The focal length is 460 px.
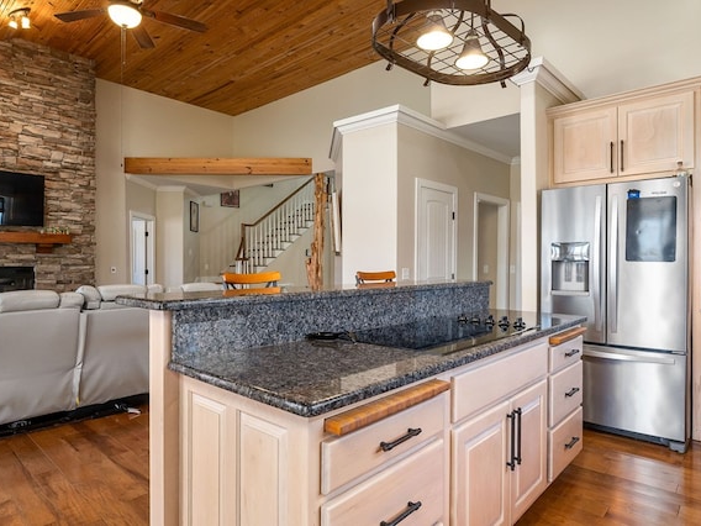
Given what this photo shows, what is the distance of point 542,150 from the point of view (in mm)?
3726

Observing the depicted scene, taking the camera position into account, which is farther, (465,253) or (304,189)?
(304,189)

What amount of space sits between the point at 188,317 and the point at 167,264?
7.10 metres

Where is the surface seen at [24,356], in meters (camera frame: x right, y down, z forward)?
(-2.19, 0.63, 3.01)

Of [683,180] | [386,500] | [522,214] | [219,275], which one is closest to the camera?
[386,500]

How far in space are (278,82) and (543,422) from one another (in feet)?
21.1

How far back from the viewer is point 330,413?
1.07 metres

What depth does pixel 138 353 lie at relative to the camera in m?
3.59

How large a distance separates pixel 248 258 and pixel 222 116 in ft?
9.39

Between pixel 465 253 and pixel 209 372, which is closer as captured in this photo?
pixel 209 372

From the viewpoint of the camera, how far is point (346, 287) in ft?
7.54

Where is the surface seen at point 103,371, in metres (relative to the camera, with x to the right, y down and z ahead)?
(-1.87, 0.82, 3.40)

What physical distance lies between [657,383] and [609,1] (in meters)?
3.43

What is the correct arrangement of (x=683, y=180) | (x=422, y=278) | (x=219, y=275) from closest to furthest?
(x=683, y=180), (x=422, y=278), (x=219, y=275)

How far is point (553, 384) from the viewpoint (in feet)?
7.49

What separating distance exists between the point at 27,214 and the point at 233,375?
6.03 meters

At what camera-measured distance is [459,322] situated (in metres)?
2.30

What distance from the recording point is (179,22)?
403 centimetres

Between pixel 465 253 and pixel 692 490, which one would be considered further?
pixel 465 253

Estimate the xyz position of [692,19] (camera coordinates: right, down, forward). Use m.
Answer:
(2.86, -2.04, 3.90)

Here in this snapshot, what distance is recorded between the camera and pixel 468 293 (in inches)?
111

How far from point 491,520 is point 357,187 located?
11.8ft

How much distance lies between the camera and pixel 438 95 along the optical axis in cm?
505
